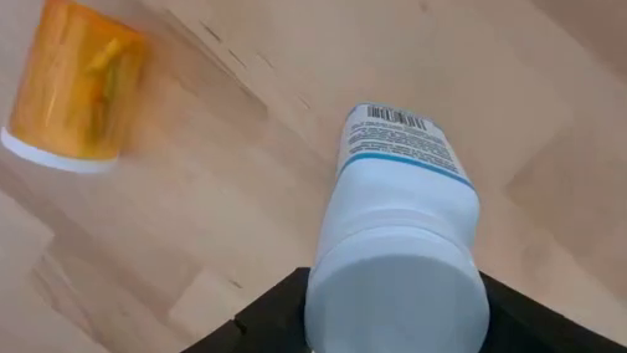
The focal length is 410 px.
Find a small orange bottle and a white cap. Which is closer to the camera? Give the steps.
Small orange bottle: pixel (63, 132), depth ≈ 17.4 cm
White cap: pixel (397, 312), depth ≈ 7.9 cm
Comparison: 7.9 < 17.4
Closer to the camera: white cap
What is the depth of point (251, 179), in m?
0.208
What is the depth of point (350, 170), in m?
0.095
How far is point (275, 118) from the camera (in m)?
0.198
